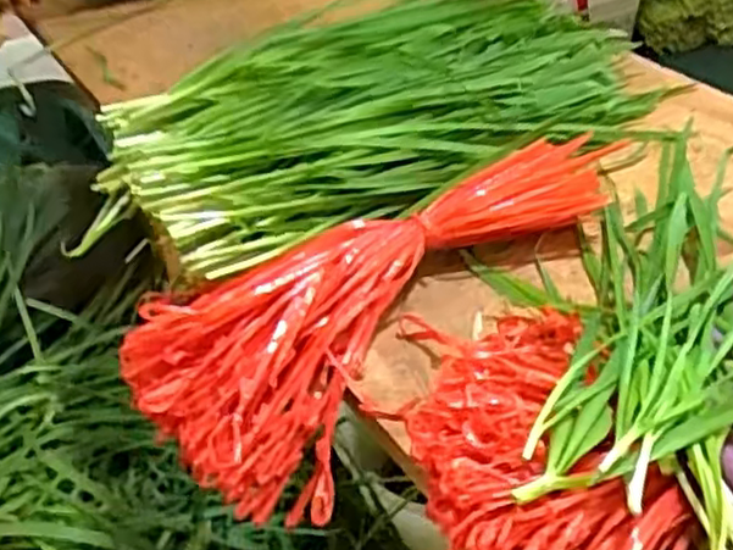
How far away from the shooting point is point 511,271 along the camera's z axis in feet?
1.98

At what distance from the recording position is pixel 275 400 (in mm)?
503

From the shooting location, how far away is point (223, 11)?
1014mm

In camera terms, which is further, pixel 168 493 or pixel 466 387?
pixel 168 493

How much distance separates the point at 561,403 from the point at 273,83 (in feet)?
1.43

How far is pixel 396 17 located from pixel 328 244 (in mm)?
416

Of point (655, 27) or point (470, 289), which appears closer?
point (470, 289)

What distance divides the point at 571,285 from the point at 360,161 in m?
0.18

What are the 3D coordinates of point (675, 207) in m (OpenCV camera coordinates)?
(0.224, -0.049, 0.602)

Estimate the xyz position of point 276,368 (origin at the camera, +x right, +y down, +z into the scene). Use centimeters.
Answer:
(-5.3, 5.5, 50.0)

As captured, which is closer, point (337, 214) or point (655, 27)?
point (337, 214)

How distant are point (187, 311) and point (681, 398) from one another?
279 mm

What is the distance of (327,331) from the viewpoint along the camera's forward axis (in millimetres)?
529

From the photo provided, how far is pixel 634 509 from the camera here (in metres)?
0.39

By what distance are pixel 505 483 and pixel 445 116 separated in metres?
0.35

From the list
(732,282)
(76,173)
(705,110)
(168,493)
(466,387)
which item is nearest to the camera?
(466,387)

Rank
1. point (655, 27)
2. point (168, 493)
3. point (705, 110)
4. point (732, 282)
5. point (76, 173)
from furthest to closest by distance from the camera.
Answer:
point (655, 27) → point (76, 173) → point (168, 493) → point (705, 110) → point (732, 282)

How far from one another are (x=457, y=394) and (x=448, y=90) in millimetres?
341

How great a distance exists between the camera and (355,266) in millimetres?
536

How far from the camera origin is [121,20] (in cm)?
98.1

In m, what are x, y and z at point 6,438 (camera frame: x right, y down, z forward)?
(-0.341, 0.155, 0.809)

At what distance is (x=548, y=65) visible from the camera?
2.505 feet

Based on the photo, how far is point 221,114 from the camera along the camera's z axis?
0.73 meters
